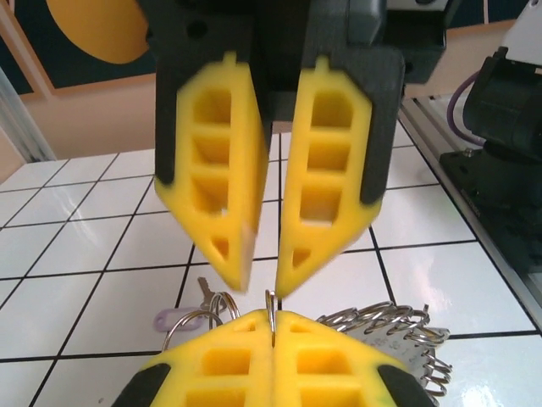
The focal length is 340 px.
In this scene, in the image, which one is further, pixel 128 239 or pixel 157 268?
pixel 128 239

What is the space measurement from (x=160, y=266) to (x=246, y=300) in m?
0.114

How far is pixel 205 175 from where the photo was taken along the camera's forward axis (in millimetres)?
91

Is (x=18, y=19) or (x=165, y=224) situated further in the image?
(x=18, y=19)

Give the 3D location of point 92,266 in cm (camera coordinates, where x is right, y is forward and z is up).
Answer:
(-20.4, 38.5, -7.1)

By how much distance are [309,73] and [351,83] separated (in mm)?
11

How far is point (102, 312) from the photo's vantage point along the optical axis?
1.082 feet

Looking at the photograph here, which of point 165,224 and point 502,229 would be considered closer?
point 502,229

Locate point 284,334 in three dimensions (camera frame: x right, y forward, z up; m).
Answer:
(0.003, 0.077, -0.030)

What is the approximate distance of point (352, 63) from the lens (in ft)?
0.277

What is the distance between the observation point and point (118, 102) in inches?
25.40

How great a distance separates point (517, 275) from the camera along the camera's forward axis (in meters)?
0.294

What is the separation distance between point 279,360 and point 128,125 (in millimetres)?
696

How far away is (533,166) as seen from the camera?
309 mm

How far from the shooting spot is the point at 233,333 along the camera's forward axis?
7.7 cm

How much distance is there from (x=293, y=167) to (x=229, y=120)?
0.026m

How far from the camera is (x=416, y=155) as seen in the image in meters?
0.467

